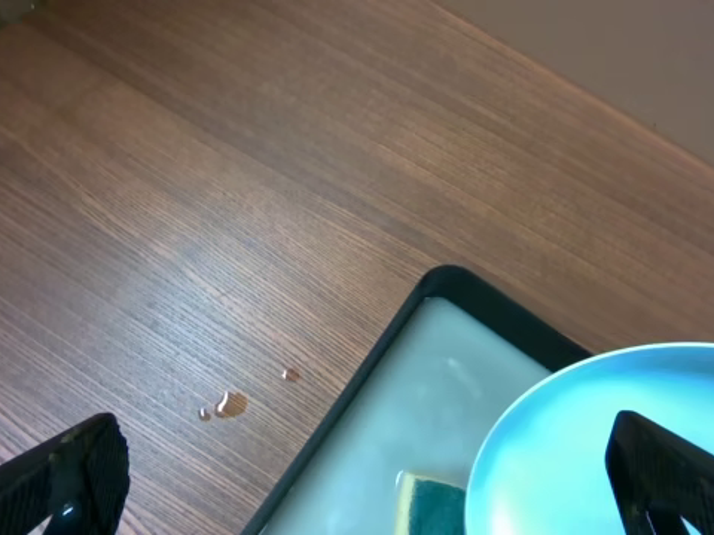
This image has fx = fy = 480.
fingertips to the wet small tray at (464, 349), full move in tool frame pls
Right 0.068 m, then down 0.128 m, then forward 0.209 m.

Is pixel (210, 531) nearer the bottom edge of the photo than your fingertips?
Yes.

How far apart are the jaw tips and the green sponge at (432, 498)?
0.203 m.

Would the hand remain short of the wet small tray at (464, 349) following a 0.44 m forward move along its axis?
No.

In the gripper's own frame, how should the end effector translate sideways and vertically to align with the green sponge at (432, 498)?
Right 0.036 m, then down 0.163 m.

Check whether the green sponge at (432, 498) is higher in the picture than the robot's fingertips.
No.

